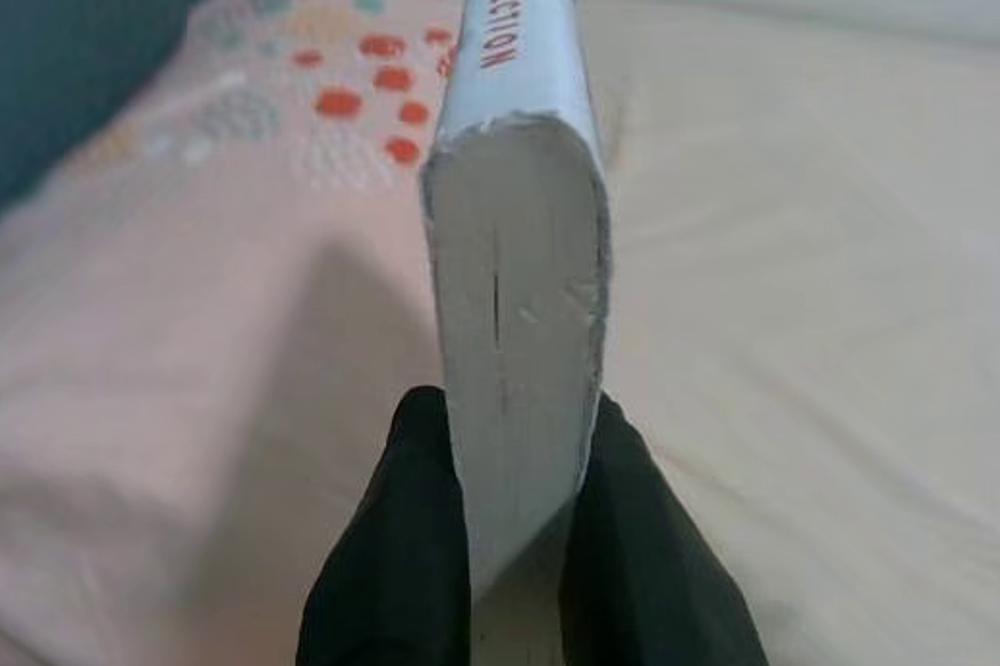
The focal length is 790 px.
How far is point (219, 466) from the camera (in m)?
0.33
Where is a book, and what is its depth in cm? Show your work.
Location: (514, 186)
Edge pixels: (439, 328), (605, 316)
Apparent span = sqrt((605 - 439)**2 + (328 - 316)**2) = 166 px
Physical span ~ 1.4 cm
Distance = focal length * physical span / apparent span = 790 * 1.4 / 166 = 6.7 cm
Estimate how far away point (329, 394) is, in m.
0.36
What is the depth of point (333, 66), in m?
0.52
